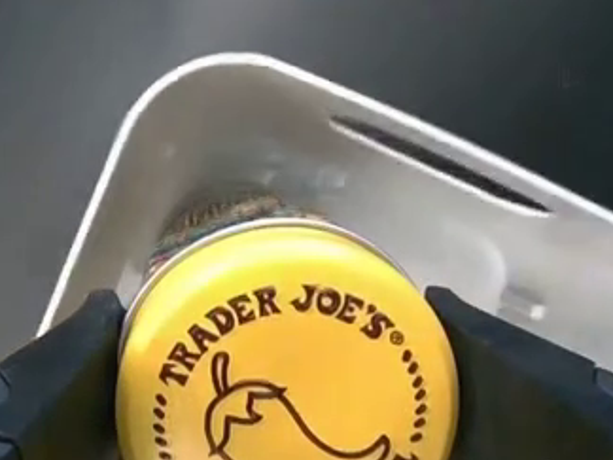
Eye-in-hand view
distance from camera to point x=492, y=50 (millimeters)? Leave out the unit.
232
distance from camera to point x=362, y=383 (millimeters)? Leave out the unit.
83
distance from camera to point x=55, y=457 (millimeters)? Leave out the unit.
64
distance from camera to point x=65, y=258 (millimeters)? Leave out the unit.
217
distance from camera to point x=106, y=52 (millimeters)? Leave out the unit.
214
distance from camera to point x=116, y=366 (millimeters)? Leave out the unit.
85
